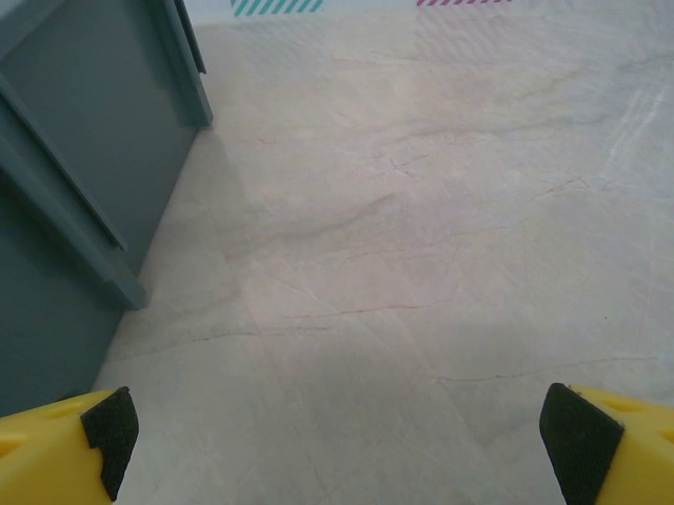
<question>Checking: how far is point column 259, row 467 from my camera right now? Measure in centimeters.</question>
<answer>It's 14.6 cm away.</answer>
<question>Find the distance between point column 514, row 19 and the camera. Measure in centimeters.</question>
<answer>Roughly 34.5 cm.</answer>
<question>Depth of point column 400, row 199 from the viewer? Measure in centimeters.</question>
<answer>22.3 cm.</answer>
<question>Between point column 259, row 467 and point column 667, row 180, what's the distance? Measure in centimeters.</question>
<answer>Around 24.5 cm.</answer>
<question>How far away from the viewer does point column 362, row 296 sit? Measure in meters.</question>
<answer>About 0.187 m.</answer>
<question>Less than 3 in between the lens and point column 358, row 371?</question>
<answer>no</answer>
